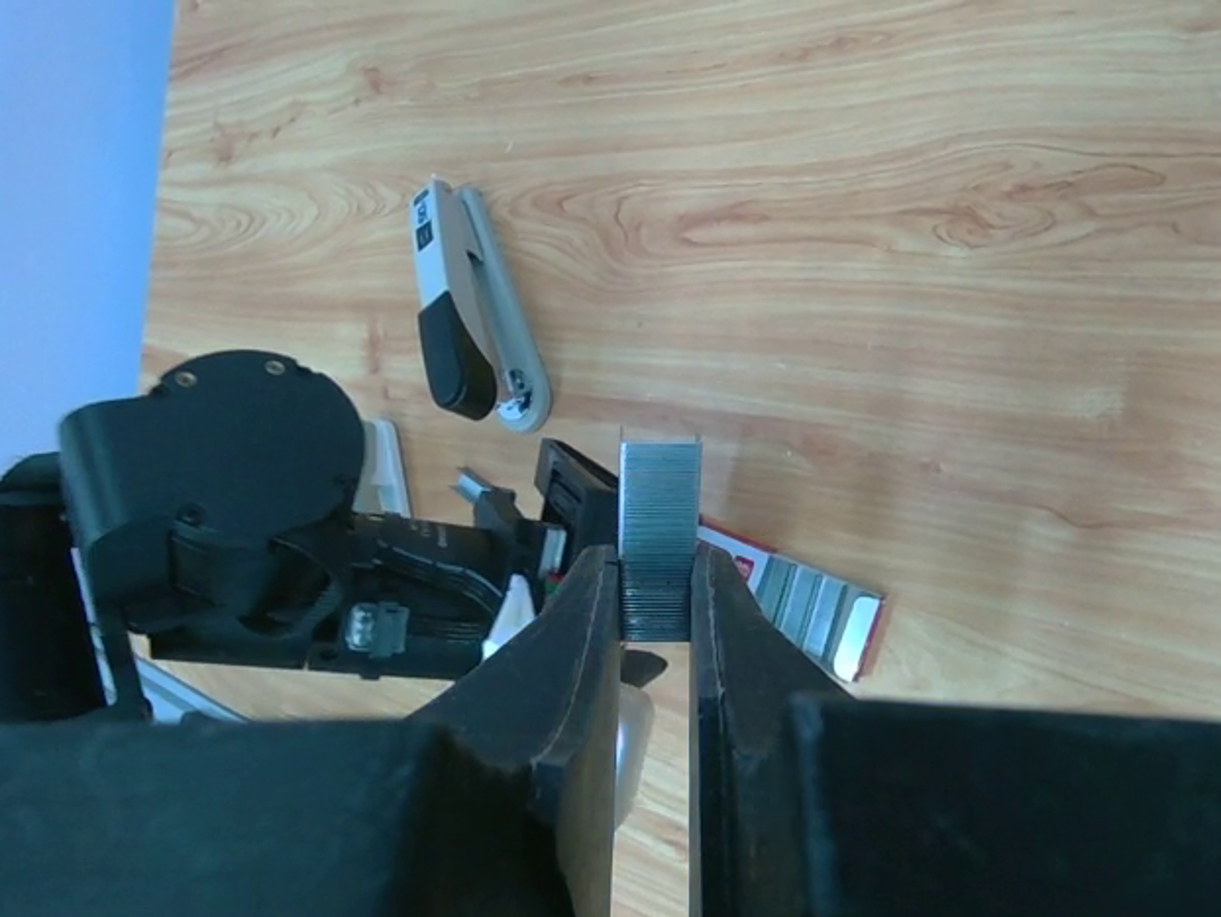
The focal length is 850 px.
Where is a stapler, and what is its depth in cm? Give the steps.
Position in the image: (479, 334)
Opposite edges: (421, 190), (505, 427)
Apparent size = √((505 − 421)² + (427 − 190)²) = 251 px
Physical size ≈ 14.2 cm
Distance from the camera = focal length × physical size / apparent size = 850 × 14.2 / 251 = 48.1 cm
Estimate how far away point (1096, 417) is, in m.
0.31
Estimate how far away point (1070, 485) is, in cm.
31.7
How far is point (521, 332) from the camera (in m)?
0.47
